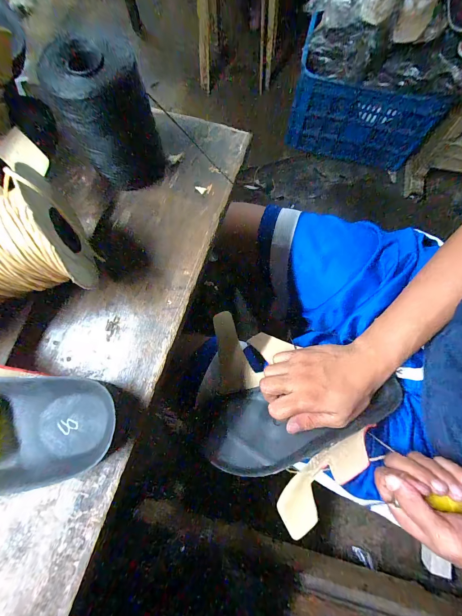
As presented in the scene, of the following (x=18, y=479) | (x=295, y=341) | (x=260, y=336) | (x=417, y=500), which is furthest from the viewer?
(x=295, y=341)

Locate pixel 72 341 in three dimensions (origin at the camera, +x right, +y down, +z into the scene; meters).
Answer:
(-0.151, 0.032, 0.254)

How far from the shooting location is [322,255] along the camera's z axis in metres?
0.422

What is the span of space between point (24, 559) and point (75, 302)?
0.673 feet

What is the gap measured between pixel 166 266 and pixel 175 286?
0.95 inches

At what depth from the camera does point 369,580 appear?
646 mm

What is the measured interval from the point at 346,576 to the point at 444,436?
0.606 meters

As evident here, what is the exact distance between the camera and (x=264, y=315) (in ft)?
1.535

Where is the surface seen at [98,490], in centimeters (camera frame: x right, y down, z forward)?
(-10.7, 14.7, 21.7)

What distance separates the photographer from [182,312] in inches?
10.17

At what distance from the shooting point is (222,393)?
0.374 meters

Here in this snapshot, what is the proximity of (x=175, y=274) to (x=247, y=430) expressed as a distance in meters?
0.216

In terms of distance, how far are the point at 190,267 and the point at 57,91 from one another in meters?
0.198

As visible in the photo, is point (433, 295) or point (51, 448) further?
point (433, 295)

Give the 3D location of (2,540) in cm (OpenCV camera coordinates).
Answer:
(-17.6, 17.9, 20.7)

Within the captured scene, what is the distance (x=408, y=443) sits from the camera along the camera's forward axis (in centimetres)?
31.2

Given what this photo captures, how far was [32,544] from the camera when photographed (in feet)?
0.674

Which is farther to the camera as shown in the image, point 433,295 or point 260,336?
point 260,336

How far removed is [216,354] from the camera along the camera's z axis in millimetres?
399

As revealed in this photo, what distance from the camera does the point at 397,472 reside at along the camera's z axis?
27.2cm

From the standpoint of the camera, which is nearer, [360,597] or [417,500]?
[417,500]

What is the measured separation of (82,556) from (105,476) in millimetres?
54

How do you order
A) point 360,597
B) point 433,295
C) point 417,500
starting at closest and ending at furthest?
point 417,500
point 433,295
point 360,597
